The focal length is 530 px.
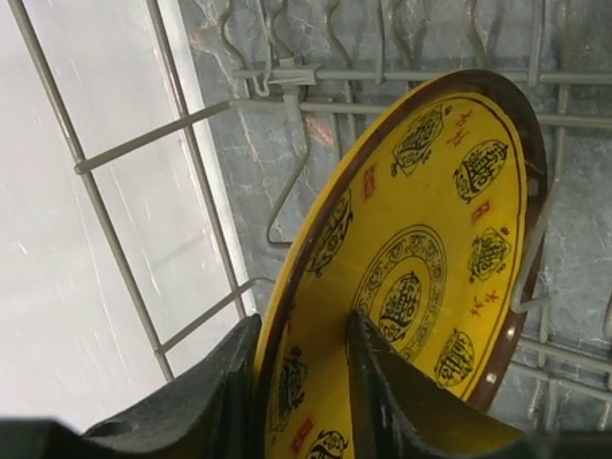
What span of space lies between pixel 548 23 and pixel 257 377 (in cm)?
14.5

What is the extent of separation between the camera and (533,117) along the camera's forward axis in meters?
0.164

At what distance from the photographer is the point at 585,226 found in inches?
7.63

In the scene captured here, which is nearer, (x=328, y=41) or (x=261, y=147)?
(x=328, y=41)

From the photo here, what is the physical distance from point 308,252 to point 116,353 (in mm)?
247

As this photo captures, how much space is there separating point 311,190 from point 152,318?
13.9cm

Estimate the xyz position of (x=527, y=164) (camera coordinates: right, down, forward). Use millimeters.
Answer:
(74, -21, 176)

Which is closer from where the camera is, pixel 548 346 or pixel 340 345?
pixel 340 345

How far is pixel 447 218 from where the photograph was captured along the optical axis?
163 mm

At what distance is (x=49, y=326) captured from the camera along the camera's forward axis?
28.1cm

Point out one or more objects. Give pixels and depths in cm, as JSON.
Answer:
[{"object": "yellow-gold patterned dish", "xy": [425, 257], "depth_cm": 16.4}]

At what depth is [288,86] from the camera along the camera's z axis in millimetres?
244

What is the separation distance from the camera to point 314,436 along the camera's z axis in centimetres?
13.4

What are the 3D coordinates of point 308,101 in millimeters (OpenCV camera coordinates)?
(1, -58, 244)

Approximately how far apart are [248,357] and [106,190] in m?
0.216

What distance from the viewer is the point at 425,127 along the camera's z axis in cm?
13.6

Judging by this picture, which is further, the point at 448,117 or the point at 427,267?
the point at 427,267

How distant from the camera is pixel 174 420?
2.92 inches
